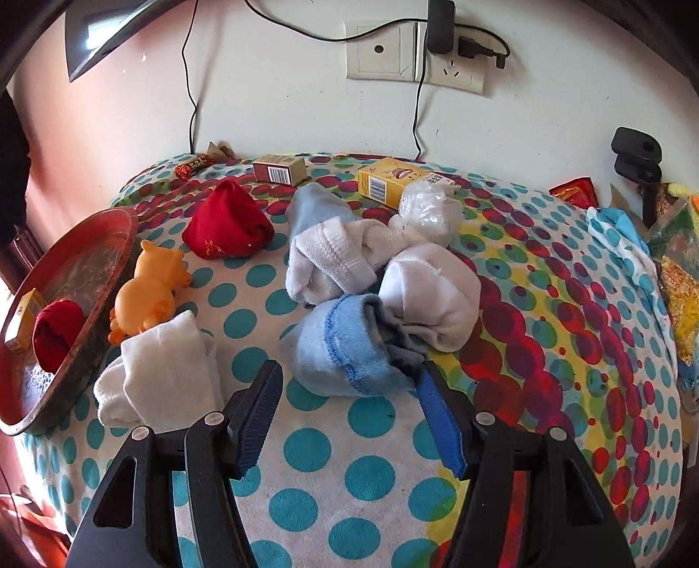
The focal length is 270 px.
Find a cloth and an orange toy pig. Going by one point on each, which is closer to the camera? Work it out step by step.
Cloth: at (348, 348), depth ≈ 10.5 cm
Orange toy pig: at (144, 302), depth ≈ 14.0 cm
Comparison: 10.5 < 14.0
Answer: cloth
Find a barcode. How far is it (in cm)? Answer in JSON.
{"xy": [278, 174], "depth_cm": 28.3}
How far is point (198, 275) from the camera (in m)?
0.205
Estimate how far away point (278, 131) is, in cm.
33.4
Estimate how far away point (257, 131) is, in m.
0.337
